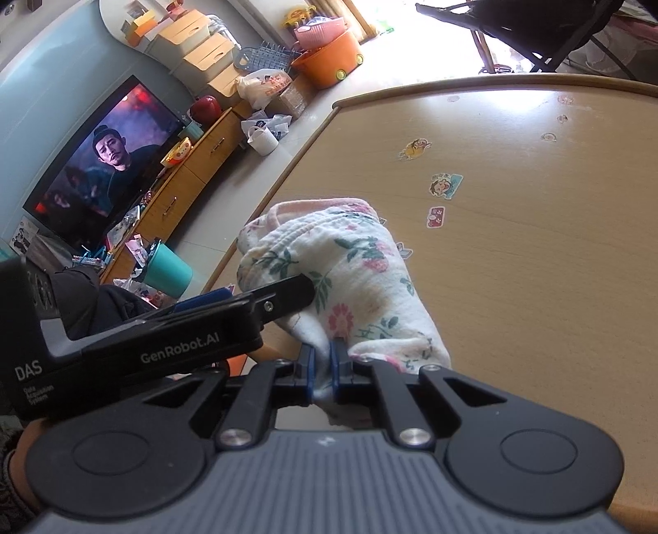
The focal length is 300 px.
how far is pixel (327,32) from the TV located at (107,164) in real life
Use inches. I get 71.9 inches.
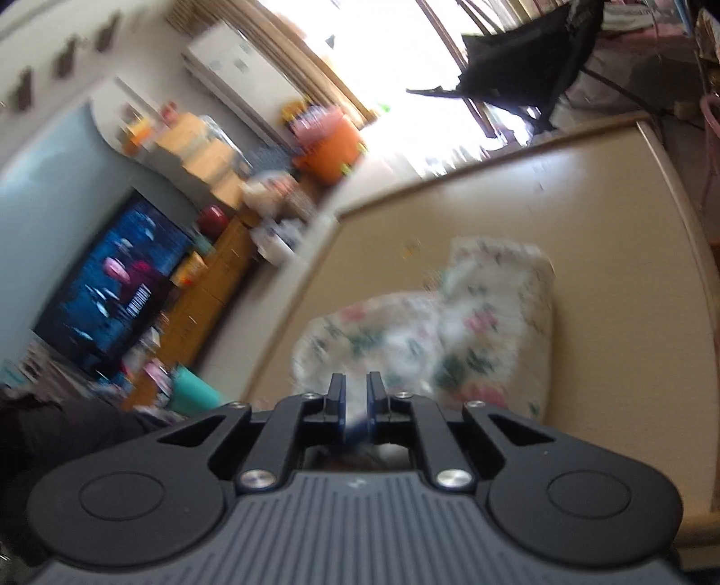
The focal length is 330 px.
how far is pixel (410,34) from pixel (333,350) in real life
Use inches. I get 131.4 inches.
